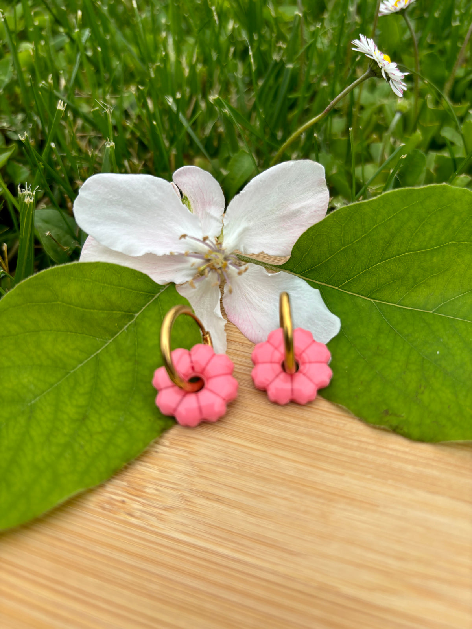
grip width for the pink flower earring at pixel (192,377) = 0.014 m
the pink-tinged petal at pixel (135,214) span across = 0.015 m
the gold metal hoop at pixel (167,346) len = 0.015 m
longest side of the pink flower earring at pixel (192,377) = 0.021 m
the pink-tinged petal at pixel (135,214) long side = 0.024 m
